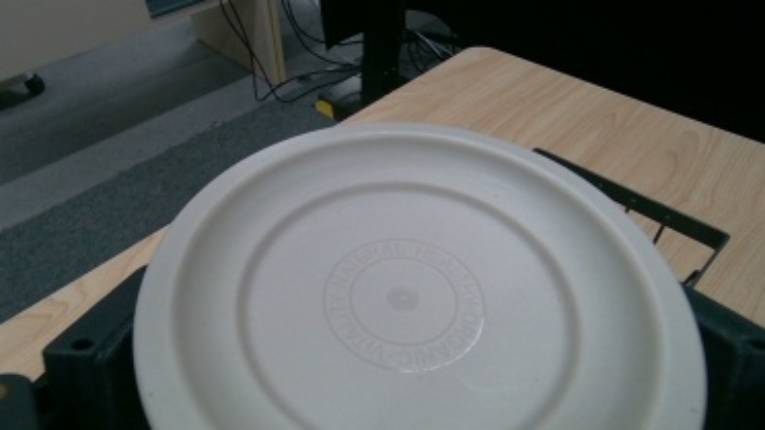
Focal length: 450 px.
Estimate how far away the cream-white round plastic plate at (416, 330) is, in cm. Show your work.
True size ≈ 8.3 cm
Edges: (136, 308), (687, 308)
Size in pixels = 687 − 136 = 551 px
Distance = focal length × true size ÷ size in pixels = 450 × 8.3 ÷ 551 = 6.8 cm
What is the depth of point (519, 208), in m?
0.083
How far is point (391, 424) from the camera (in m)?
0.063
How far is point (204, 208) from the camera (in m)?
0.078
